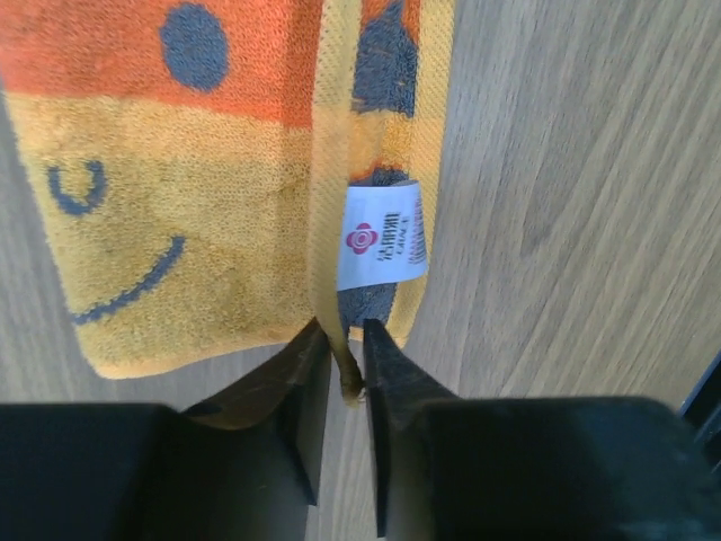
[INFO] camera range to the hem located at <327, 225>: 12.7 cm
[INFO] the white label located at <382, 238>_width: 2.6 cm
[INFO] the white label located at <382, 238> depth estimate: 13.5 cm
